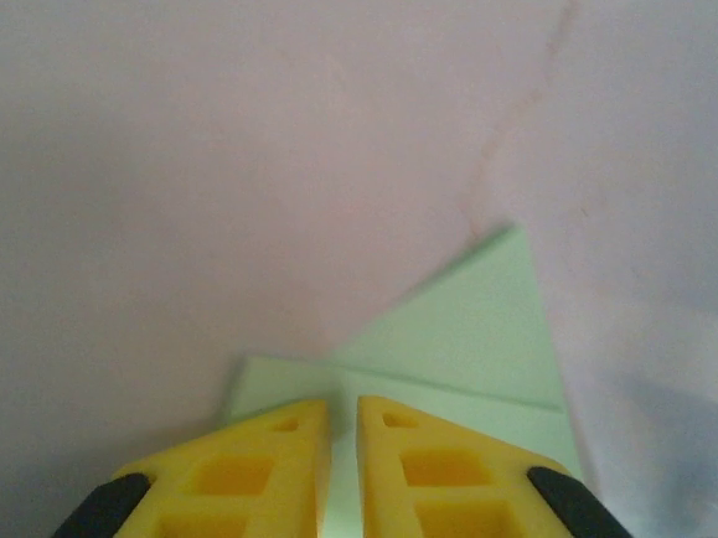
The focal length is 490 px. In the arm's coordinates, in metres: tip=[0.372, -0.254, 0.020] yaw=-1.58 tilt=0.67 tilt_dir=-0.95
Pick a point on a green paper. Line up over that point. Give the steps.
Green paper: pixel (270, 382)
Going straight down, the gripper lands at: (331, 418)
Error right in the image ≈ -0.012 m
Error up in the image ≈ 0.009 m
Image right, in the arm's axes = (cos(yaw), sin(yaw)) = (cos(-1.58), sin(-1.58)) = (-0.009, -1.000)
Image up, in the arm's axes = (-sin(yaw), cos(yaw)) = (1.000, -0.009)
Move = error right · image right + error up · image up = -0.012 · (-0.009, -1.000) + 0.009 · (1.000, -0.009) = (0.009, 0.012) m
Goal = tip + move = (0.372, -0.254) + (0.009, 0.012) = (0.381, -0.242) m
Length of the move = √(0.009² + 0.012²) = 0.015 m
Lined up already (within 0.02 m)? 0.015 < 0.02, so yes
